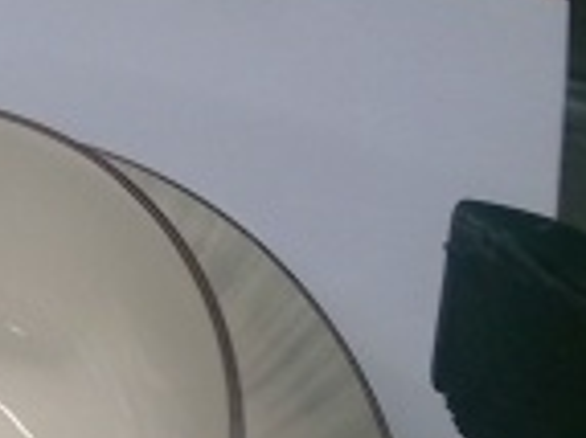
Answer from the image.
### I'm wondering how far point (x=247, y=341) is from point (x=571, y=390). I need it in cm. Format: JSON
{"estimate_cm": 10.8}

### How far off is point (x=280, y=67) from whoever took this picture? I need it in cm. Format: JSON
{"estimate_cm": 27.1}

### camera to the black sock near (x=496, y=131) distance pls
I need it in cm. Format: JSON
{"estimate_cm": null}

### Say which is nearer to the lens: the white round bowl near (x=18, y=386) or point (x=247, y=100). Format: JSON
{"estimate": "white round bowl near (x=18, y=386)"}

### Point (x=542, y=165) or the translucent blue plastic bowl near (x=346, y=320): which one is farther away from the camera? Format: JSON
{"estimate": null}

